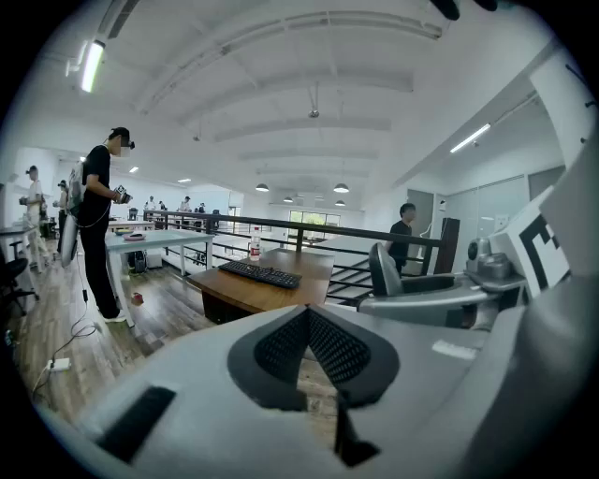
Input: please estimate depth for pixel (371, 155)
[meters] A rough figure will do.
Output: It's roughly 4.0 meters from the lens.
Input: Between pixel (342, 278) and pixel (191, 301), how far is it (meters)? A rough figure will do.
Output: Around 2.6 meters, point to point.
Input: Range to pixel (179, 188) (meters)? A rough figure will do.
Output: Approximately 4.4 meters.
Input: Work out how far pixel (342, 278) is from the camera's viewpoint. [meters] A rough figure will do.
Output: Its depth is about 2.8 meters.
